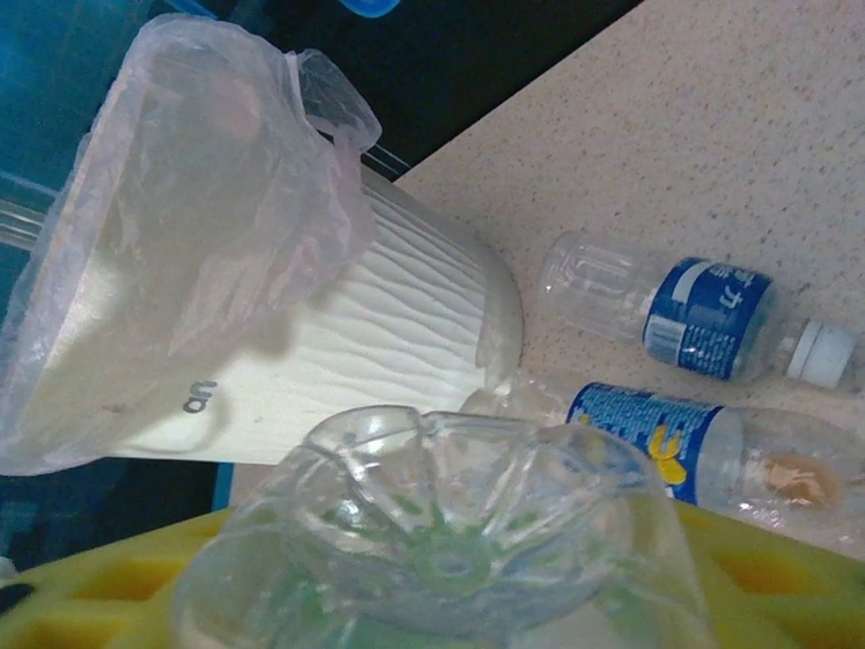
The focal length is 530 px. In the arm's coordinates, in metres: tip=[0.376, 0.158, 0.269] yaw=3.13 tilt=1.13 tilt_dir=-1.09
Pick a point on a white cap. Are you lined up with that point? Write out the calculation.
White cap: at (825, 348)
Where the gripper would land if it went straight down: (822, 562)
Error right in the image ≈ 0.035 m
Error up in the image ≈ 0.091 m
Image right, in the arm's axes = (cos(yaw), sin(yaw)) = (cos(3.13), sin(3.13)) = (-1.000, 0.012)
Image up, in the arm's axes = (-sin(yaw), cos(yaw)) = (-0.012, -1.000)
Move = error right × image right + error up × image up = 0.035 × (-1.000, 0.012) + 0.091 × (-0.012, -1.000) = (-0.036, -0.091) m
Goal = tip + move = (0.376, 0.158) + (-0.036, -0.091) = (0.340, 0.067) m
Length of the move = √((-0.036)² + (-0.091)²) = 0.098 m
Lined up (within 0.02 m)? 0.098 ≥ 0.02, so no
